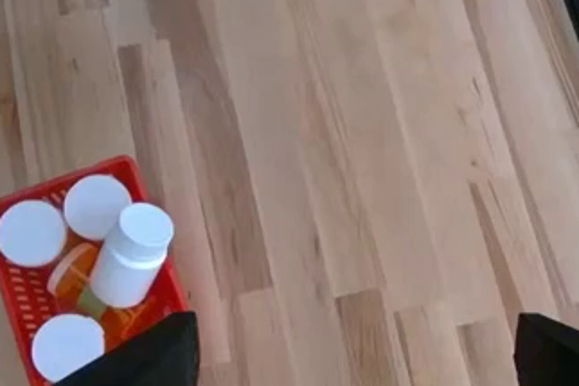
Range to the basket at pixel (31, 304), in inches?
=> Looks like 15.8 in.
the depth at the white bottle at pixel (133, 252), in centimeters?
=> I'd estimate 37.1 cm.
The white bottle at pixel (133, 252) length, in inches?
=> It measures roughly 3.0 in.
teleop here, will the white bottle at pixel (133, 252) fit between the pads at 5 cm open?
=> Yep
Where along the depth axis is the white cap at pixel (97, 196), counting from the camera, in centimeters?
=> It's about 40.0 cm away.
